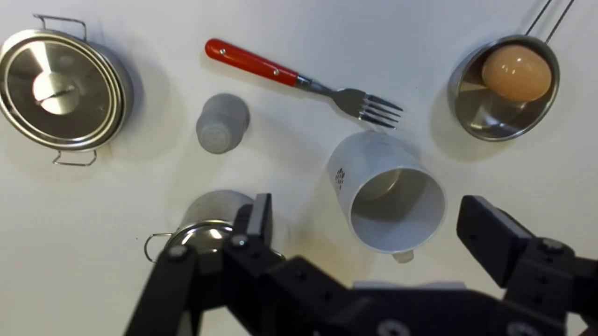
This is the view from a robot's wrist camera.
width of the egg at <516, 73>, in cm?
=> 5.9
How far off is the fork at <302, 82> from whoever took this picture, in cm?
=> 32.0
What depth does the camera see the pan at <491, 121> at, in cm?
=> 33.5
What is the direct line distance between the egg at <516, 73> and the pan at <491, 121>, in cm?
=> 5.5
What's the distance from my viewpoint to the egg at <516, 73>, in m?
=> 0.293
